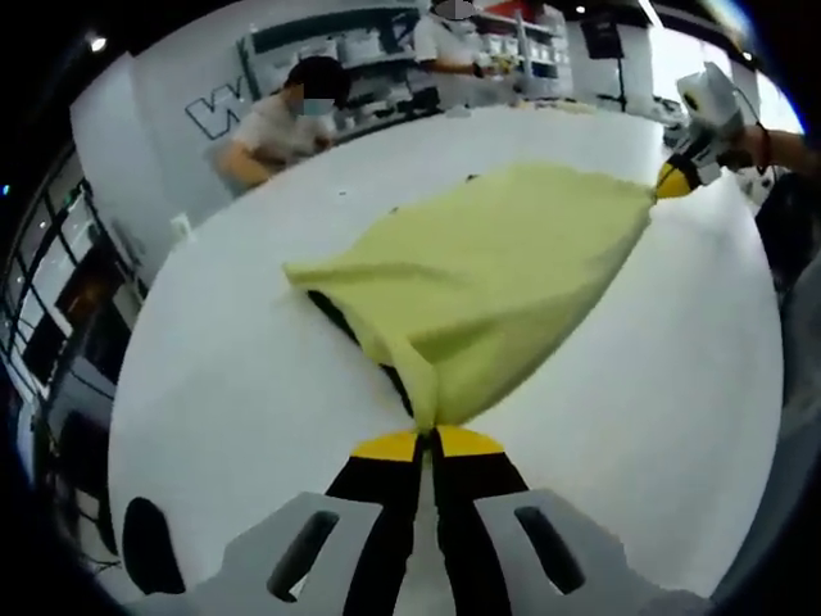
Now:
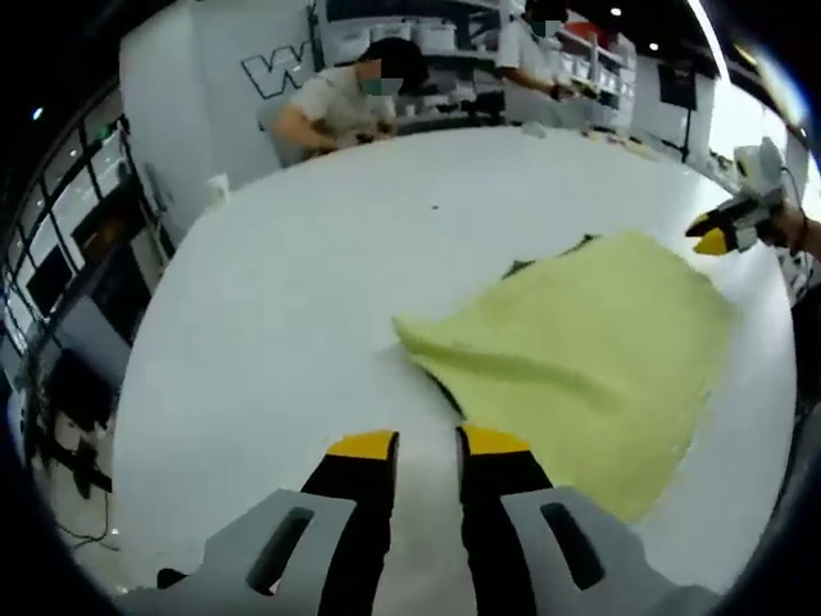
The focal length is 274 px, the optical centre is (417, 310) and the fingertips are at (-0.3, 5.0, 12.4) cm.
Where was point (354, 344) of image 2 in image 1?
[262, 299]
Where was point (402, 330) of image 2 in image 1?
[288, 269]
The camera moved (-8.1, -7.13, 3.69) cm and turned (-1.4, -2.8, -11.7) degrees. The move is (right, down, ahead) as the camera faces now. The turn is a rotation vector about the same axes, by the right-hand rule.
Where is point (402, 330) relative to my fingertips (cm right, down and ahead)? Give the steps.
Same point in image 1: (288, 269)
Lens distortion: too large to triangulate
Depth by eye ≈ 18.2 cm
Right of the camera = (x − centre x) × depth ÷ focal length = (402 − 417) × 18.2 ÷ 274 = -1.0 cm
Down from the camera = (y − centre y) × depth ÷ focal length = (330 − 310) × 18.2 ÷ 274 = 1.3 cm
From the fingertips = (right, down, depth) − fingertips = (-1.0, 1.3, 18.2) − (-0.3, 5.0, 12.4) = (-0.7, -3.7, 5.8) cm
Between the fingers? no
